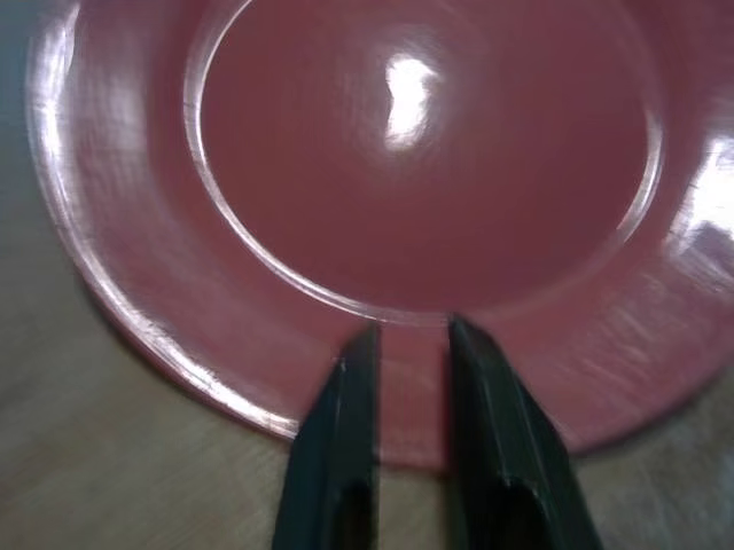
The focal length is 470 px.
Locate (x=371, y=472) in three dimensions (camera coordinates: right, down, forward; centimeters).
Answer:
(0.0, 2.9, 6.8)

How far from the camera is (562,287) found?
12.3 centimetres

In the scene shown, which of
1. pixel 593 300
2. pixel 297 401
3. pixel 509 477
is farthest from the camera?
pixel 593 300

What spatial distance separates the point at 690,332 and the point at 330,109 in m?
0.109

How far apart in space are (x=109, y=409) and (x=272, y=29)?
11.0 cm

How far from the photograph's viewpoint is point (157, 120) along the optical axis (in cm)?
12.8

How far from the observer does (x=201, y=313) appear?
111 millimetres

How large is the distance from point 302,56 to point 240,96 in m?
0.021

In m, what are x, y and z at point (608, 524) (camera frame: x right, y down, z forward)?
(0.050, 0.054, 0.100)

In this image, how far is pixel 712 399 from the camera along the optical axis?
0.382ft

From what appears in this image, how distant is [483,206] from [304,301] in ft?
0.176

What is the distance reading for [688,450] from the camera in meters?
0.111

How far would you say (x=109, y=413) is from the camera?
10.4cm

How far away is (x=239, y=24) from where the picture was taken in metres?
0.137

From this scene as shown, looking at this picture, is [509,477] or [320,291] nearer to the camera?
[509,477]

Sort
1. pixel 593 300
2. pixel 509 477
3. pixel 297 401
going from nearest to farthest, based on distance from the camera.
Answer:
pixel 509 477 → pixel 297 401 → pixel 593 300

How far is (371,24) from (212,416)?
11.4 centimetres

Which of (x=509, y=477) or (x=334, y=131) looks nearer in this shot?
(x=509, y=477)

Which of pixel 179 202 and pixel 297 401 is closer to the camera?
pixel 297 401

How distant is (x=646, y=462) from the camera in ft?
0.358

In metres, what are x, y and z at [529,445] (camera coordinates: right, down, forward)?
(0.024, 0.026, 0.072)

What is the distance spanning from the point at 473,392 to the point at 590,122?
93 mm

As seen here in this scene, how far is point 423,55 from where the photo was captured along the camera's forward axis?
13.6 centimetres
